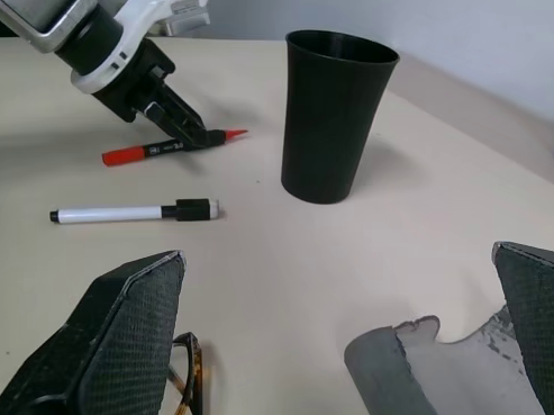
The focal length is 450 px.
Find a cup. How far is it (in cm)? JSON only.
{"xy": [335, 116], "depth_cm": 30.6}
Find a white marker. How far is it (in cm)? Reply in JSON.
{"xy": [132, 211], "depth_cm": 30.0}
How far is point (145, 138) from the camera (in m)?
0.403
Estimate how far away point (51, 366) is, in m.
0.059
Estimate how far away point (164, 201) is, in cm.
32.9
